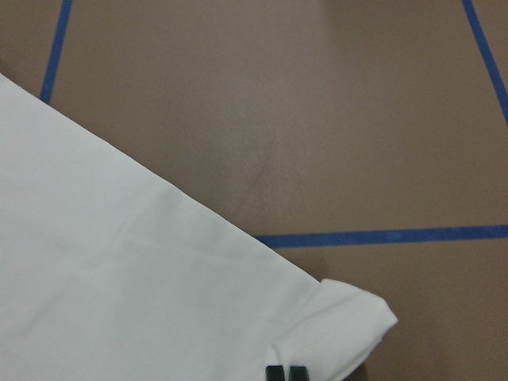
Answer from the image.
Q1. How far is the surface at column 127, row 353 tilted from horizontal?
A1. 1°.

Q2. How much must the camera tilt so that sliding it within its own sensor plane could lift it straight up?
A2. 67°.

